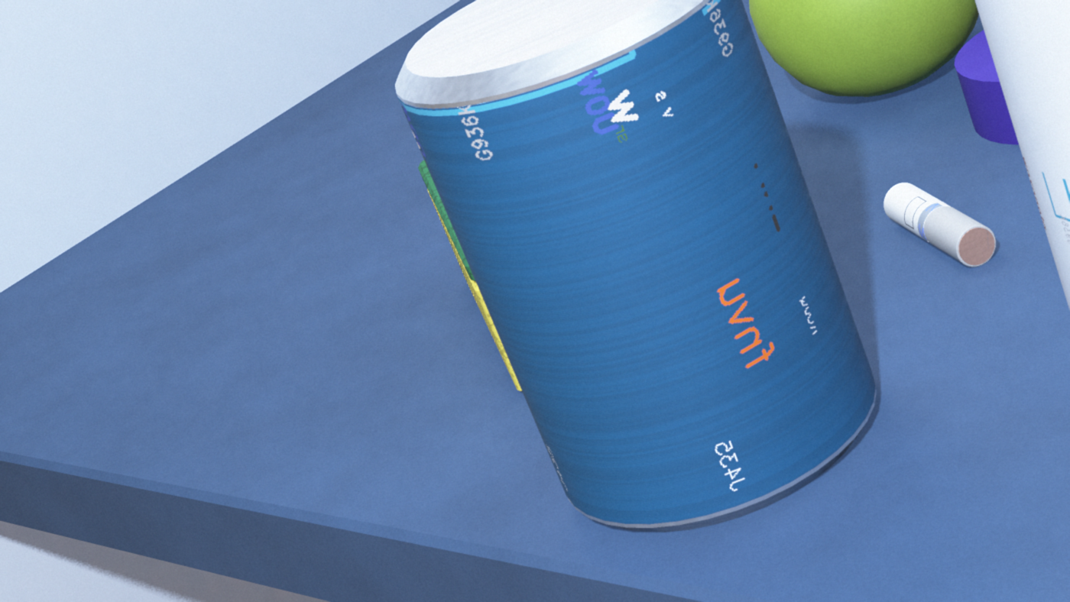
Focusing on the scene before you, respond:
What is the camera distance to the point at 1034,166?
0.38m

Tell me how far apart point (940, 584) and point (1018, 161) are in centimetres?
19.3

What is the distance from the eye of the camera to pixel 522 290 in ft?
1.42

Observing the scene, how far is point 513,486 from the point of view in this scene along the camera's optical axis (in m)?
0.50

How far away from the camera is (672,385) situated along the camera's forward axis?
432mm

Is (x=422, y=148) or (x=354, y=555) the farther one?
(x=354, y=555)

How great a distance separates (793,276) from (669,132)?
0.148 feet

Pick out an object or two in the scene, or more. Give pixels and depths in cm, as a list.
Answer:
- battery (940, 224): 52.0 cm

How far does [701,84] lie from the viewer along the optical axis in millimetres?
416

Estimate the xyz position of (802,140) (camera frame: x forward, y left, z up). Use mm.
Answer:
(634, -80, 48)

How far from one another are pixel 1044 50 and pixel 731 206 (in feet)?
0.29

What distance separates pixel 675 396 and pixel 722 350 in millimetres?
14

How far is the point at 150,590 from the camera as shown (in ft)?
2.80

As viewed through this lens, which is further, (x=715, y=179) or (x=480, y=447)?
(x=480, y=447)

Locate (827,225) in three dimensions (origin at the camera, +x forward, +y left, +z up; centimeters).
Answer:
(57.0, -7.9, 2.0)

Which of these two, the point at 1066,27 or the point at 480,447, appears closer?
the point at 1066,27

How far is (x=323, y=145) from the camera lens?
0.82 m

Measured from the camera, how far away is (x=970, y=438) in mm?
442
